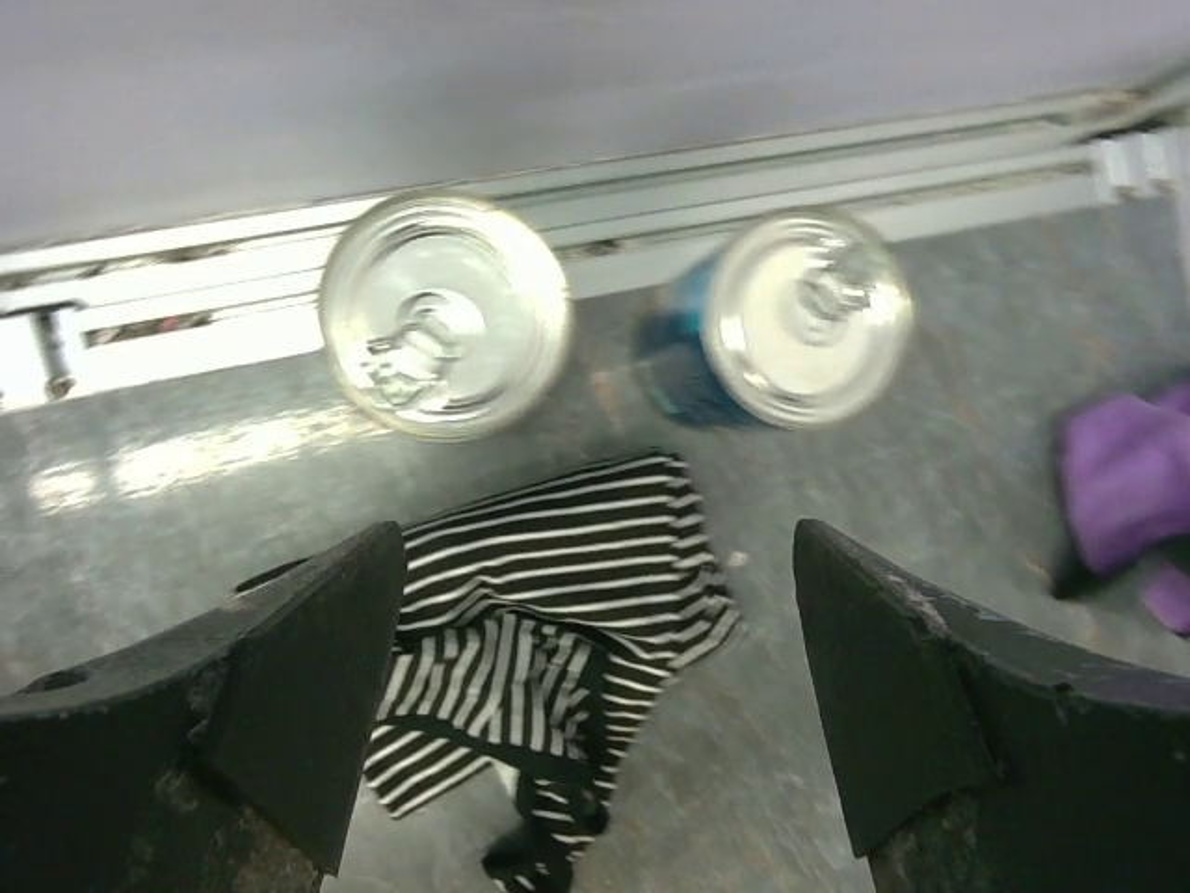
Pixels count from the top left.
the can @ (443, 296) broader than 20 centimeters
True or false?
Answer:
false
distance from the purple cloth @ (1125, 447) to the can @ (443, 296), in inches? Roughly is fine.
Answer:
Somewhere around 15 inches.
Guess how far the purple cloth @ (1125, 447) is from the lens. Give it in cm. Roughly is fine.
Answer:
39 centimeters or so.
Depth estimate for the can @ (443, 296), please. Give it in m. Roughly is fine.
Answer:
Somewhere near 0.24 meters.
